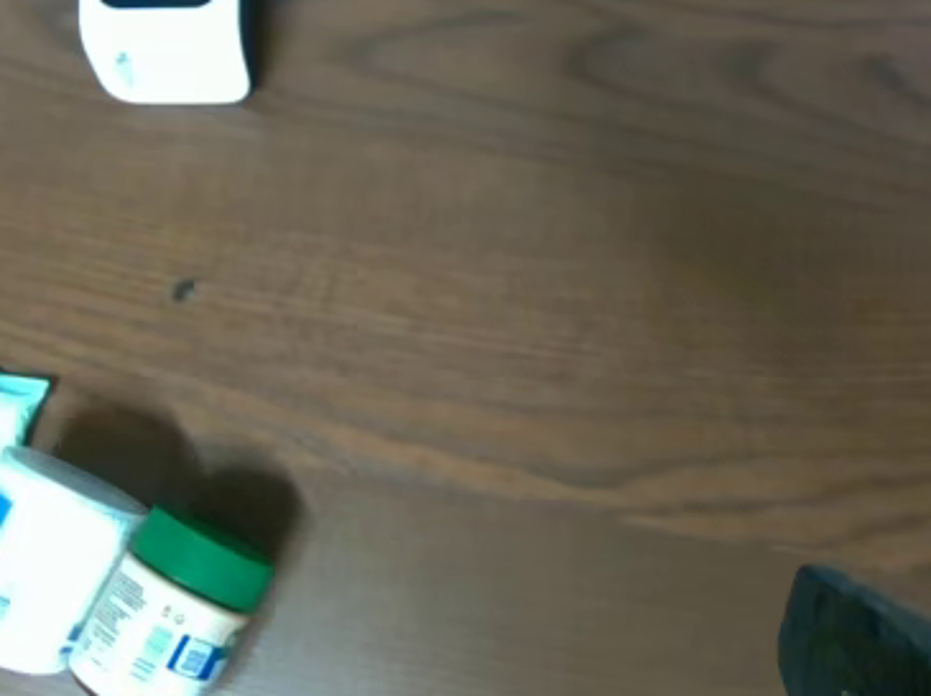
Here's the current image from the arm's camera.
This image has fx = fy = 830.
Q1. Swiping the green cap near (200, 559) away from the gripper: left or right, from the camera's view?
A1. Left

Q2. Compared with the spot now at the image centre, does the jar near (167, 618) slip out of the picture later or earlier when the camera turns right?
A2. Earlier

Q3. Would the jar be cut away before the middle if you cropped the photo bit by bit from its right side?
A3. No

